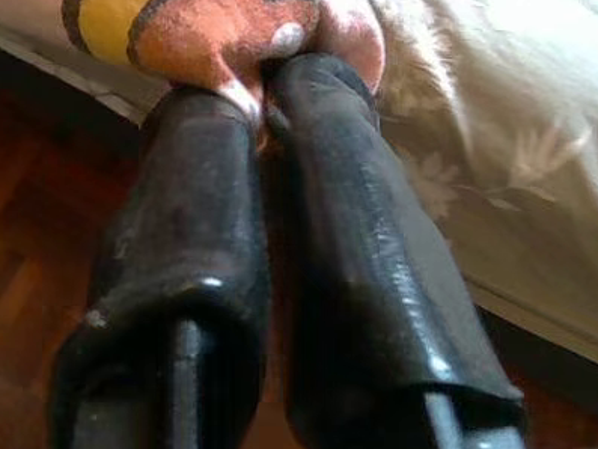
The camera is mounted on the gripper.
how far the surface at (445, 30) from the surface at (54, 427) 0.386 m.
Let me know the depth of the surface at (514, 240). 0.493 m.
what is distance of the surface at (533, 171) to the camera 0.444 m.
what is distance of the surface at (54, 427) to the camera 0.068 m.
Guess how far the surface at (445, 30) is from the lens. 0.400 m.
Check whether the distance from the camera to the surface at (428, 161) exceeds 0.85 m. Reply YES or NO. NO.
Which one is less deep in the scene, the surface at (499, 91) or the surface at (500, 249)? The surface at (499, 91).
